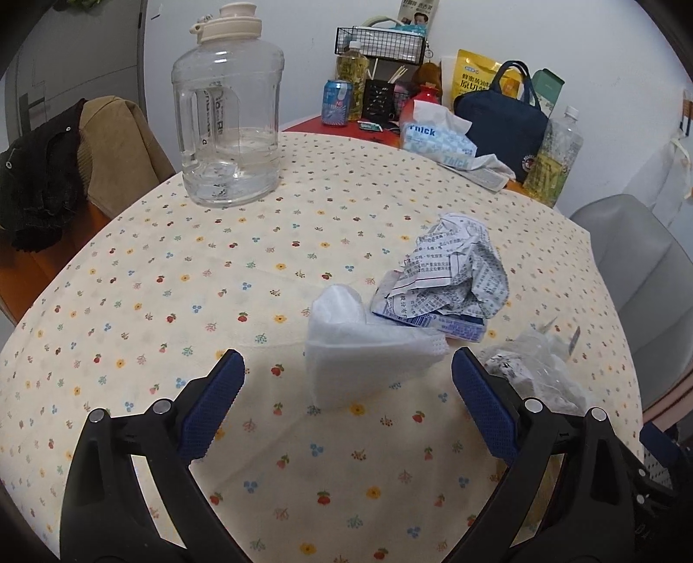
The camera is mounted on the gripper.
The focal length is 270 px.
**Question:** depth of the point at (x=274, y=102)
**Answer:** 23.0 cm

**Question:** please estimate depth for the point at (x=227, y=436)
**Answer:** 11.5 cm

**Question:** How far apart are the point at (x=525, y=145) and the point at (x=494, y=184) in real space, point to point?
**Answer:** 15.7 cm

